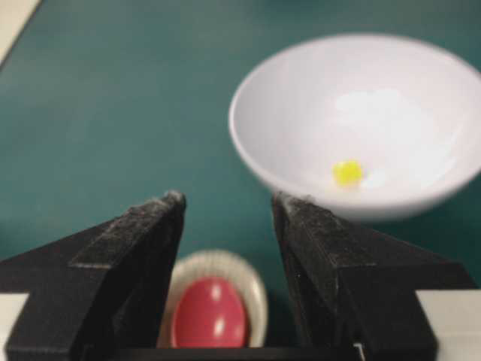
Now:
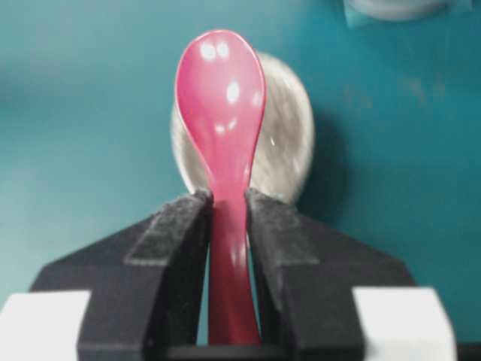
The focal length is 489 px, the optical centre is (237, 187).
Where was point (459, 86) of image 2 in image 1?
hidden
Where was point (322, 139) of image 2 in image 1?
[278, 325]
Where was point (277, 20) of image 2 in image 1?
[249, 209]
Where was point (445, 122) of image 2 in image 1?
hidden
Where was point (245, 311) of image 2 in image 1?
out of view
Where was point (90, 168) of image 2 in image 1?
hidden
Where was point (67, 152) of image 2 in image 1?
hidden
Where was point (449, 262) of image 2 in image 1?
out of view
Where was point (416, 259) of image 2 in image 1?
out of view
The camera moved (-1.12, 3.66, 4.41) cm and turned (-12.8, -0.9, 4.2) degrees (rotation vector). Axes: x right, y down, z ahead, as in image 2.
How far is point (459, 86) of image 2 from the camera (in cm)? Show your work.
In image 1: hidden, so can't triangulate
Depth by eye ≈ 23.9 cm
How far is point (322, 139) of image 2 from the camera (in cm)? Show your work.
In image 1: (278, 325)
Lens distortion: small
Without the rotation = (278, 325) rotated by (12.8, 0.9, -4.2) degrees = (290, 209)
Parallax in y = 209 - 139 = 70 px
Pixels from centre = 209 - 187 = 22 px
Depth = (focal length · move down - pixels from centre · move ahead) / parallax = (489 · 3.66 - 22 · 4.41) / 70 = (1789.74 - 97.02) / 70 = 1692.72 / 70 = 24.2 cm
